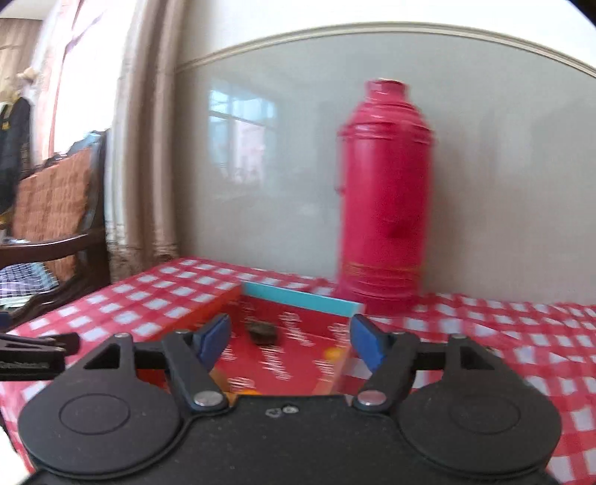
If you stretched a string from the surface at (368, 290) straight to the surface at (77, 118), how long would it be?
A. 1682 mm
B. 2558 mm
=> A
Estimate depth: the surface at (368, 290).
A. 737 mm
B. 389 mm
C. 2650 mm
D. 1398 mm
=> B
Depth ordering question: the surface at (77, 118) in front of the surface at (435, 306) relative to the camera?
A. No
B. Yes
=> A
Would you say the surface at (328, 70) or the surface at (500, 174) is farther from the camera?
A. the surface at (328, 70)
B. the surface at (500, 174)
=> A
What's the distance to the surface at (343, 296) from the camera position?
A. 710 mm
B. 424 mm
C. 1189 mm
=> B
